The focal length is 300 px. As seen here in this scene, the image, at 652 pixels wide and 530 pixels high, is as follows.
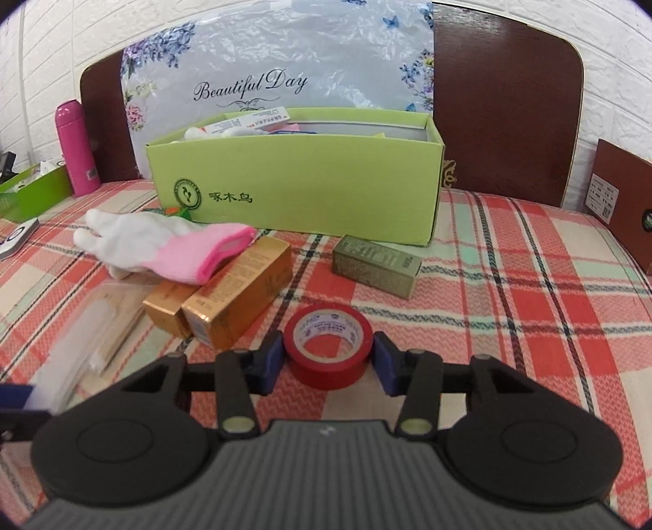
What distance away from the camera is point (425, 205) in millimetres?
222

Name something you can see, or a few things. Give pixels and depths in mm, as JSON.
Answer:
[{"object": "red tape roll", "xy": [328, 345], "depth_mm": 150}]

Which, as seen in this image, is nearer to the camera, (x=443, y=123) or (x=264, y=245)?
(x=264, y=245)

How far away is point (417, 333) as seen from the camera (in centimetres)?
17.7

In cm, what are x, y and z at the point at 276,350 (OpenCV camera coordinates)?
(-2.1, 3.6, 12.0)

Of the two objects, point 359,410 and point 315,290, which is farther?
point 315,290

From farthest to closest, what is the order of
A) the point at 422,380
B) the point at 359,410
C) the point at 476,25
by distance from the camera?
the point at 476,25
the point at 359,410
the point at 422,380

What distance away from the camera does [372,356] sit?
0.133 meters

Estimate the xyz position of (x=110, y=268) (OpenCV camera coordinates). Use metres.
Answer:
(-0.181, 0.004, 0.208)

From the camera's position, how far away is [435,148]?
7.61 inches

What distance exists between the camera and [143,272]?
0.749 feet

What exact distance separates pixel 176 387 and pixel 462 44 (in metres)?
0.404

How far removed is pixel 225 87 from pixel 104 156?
12.91 inches

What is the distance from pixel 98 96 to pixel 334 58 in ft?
1.507

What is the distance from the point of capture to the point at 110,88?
1.230 feet

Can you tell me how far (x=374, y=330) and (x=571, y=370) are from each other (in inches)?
5.42

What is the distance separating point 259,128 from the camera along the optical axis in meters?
0.297

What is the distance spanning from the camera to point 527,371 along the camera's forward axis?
0.473 ft
